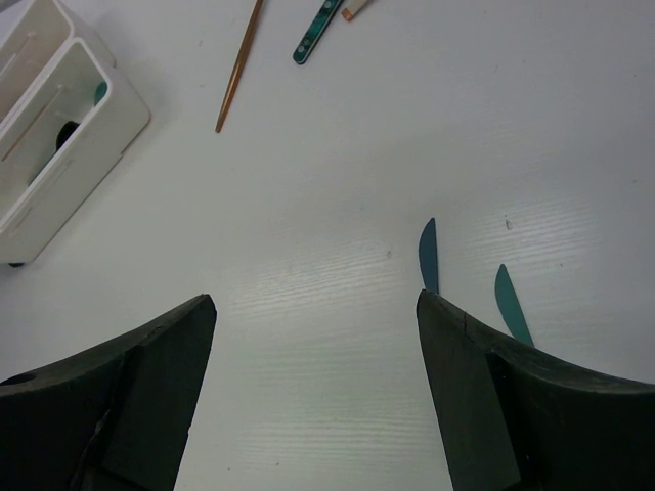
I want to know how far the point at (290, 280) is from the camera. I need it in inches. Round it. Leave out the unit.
14
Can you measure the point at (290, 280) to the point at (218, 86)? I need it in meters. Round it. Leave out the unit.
0.22
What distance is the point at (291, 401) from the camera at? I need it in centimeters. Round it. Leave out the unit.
35
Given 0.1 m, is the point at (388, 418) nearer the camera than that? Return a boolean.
false
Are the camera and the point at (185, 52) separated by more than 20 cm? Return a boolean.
true
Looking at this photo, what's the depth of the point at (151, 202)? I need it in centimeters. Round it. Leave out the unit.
43
